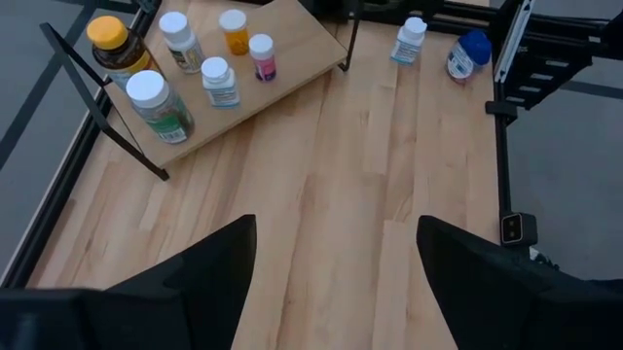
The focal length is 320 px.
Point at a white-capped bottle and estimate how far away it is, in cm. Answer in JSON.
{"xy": [180, 38], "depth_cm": 49.3}
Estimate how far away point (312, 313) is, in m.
0.472
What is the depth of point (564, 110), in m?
1.657
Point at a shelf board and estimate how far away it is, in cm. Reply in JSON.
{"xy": [310, 52], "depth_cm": 59.1}
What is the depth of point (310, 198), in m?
0.536
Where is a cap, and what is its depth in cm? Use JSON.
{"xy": [107, 30], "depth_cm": 42.4}
